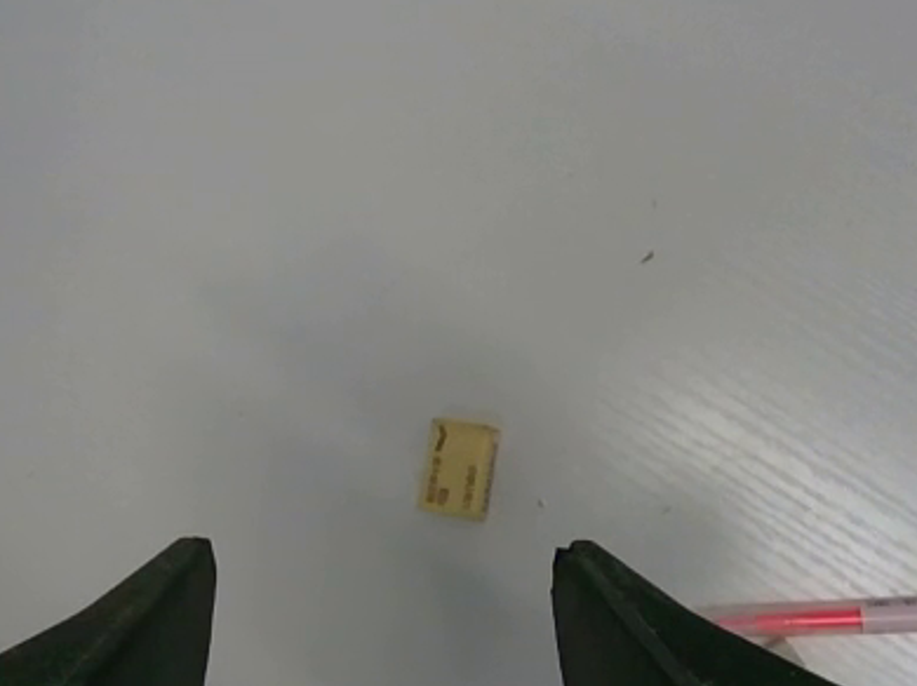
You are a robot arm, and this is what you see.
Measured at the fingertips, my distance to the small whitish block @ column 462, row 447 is 16.5 centimetres.
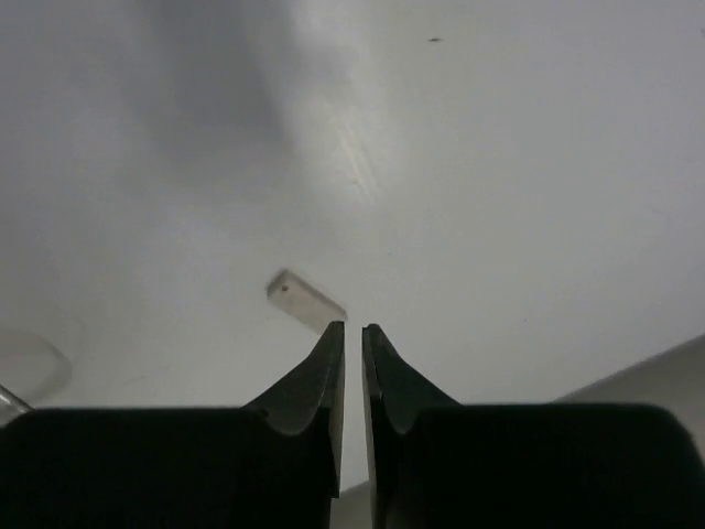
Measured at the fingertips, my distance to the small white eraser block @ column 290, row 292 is 12.6 centimetres.
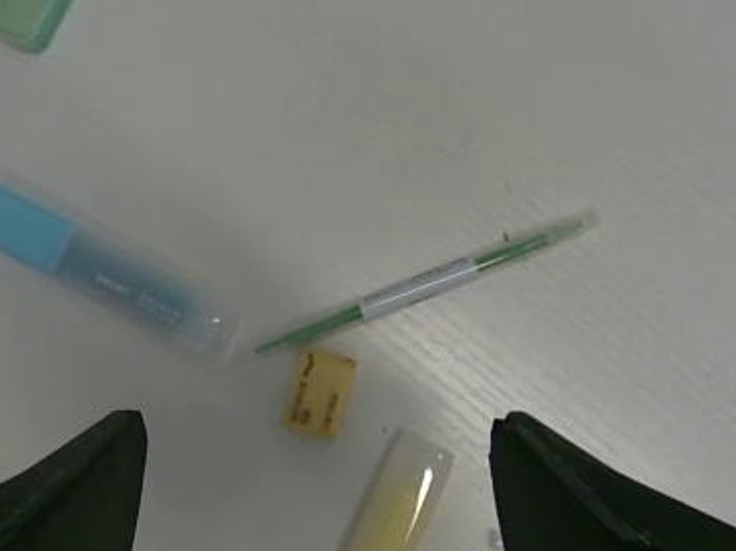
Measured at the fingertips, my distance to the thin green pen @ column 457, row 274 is 17.7 centimetres.
